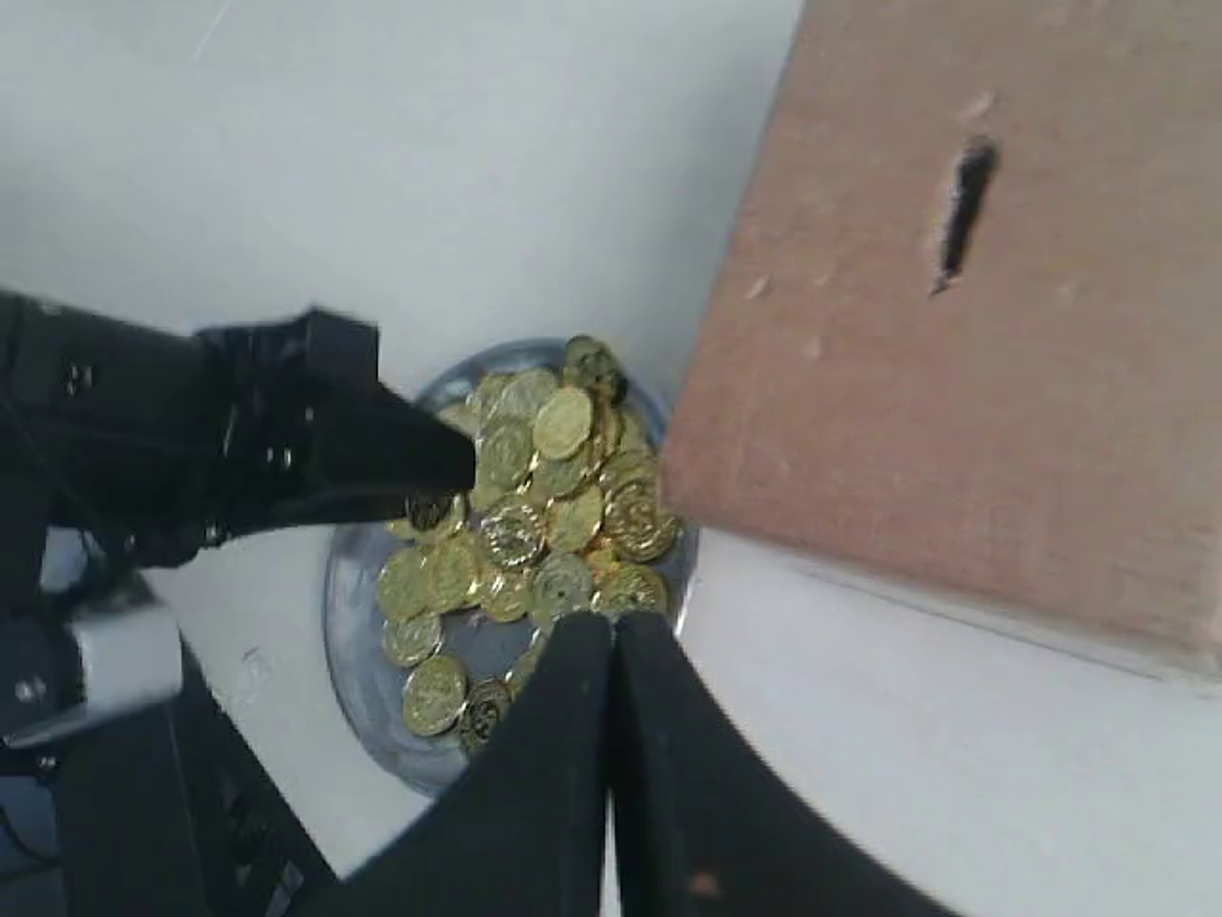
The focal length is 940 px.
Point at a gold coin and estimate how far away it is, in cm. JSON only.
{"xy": [434, 692], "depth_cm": 41.3}
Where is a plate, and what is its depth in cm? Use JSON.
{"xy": [367, 682], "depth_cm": 44.5}
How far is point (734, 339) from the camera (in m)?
0.264
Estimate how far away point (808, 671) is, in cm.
33.3
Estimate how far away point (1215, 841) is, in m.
0.255
